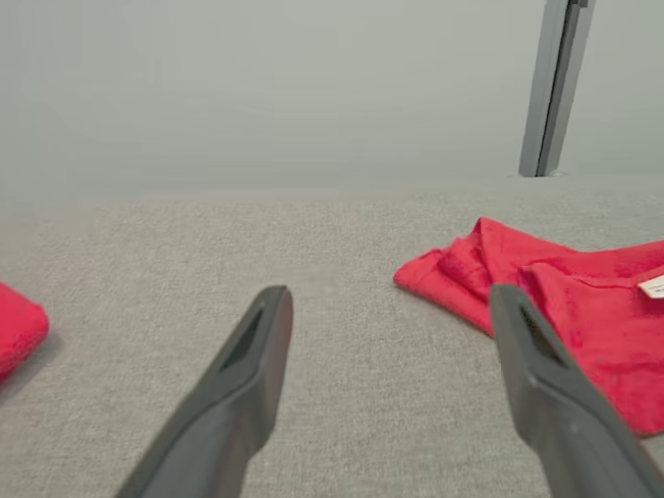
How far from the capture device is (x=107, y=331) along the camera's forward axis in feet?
0.903

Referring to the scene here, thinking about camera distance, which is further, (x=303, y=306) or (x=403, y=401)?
(x=303, y=306)

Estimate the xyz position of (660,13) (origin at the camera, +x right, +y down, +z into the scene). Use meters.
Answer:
(0.411, -0.297, 0.566)

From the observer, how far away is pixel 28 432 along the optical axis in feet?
0.746

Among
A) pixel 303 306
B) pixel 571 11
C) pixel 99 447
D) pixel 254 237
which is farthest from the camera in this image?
pixel 571 11

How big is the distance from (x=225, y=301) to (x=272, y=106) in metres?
0.407

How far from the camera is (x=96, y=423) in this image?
228mm

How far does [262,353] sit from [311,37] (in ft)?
1.860

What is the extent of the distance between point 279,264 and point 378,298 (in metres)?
0.071

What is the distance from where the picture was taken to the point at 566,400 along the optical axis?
7.2 centimetres

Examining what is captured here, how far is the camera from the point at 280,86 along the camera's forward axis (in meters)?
0.621

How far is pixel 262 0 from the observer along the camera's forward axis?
56.8cm

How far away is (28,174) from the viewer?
2.279ft

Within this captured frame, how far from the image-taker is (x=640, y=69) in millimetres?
608

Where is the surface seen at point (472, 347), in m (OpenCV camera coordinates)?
(0.068, 0.048, 0.240)

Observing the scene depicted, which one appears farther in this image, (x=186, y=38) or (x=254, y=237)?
(x=186, y=38)

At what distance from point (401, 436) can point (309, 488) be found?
4.1cm

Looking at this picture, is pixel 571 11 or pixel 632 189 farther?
pixel 571 11

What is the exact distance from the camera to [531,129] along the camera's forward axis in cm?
65.4

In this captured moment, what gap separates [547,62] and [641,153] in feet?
0.712

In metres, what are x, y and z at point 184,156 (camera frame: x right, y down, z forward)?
(-0.189, -0.120, 0.674)

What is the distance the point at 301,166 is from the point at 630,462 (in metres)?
0.640

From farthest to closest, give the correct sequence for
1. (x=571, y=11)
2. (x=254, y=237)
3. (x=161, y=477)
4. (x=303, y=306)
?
1. (x=571, y=11)
2. (x=254, y=237)
3. (x=303, y=306)
4. (x=161, y=477)
